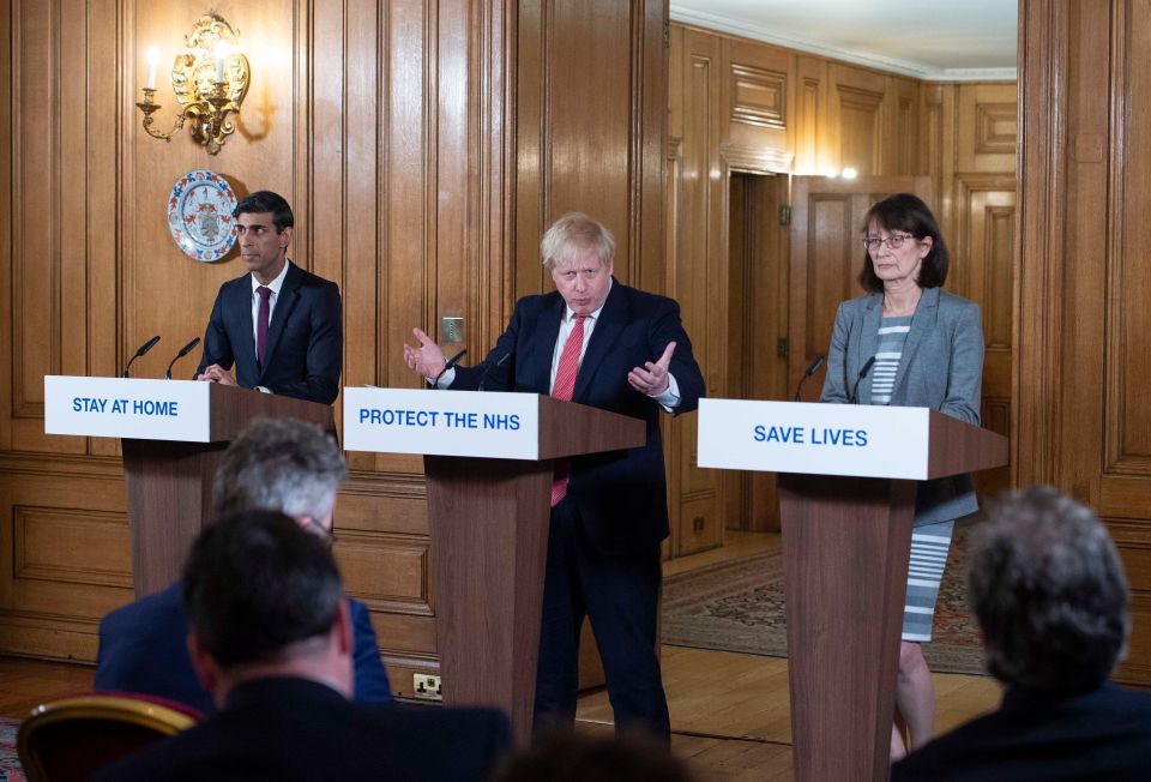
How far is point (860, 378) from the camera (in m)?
3.727
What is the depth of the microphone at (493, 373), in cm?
406.2
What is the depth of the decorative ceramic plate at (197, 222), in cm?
569.5
